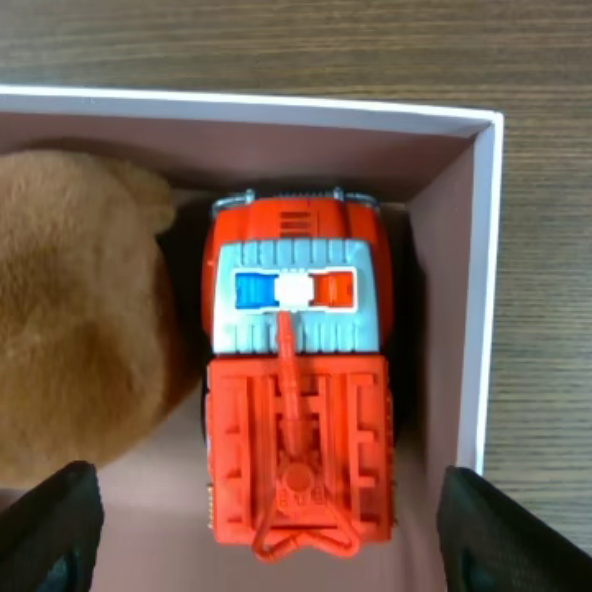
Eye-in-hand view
(1) Follow the gripper's pointing line: does it get within 5 centimetres of the red toy fire truck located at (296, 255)? Yes or no?
Solution: yes
